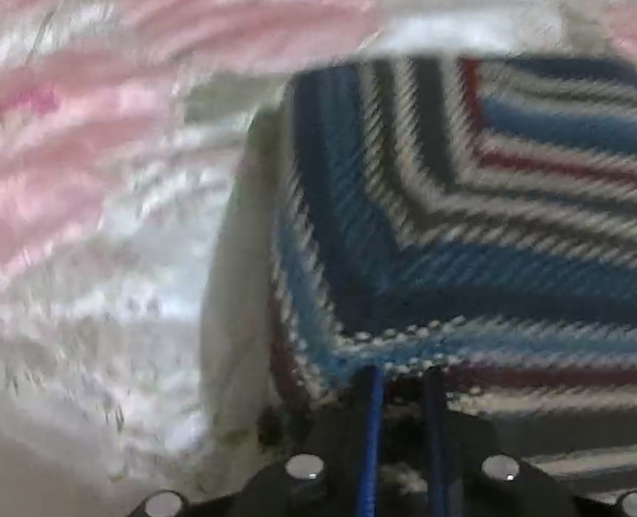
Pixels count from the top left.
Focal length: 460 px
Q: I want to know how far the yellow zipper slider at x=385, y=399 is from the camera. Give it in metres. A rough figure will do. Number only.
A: not in frame
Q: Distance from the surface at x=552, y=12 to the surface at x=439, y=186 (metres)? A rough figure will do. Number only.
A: 0.31
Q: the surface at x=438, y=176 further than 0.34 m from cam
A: no
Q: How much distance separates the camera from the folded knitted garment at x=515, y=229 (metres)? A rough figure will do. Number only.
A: 0.16
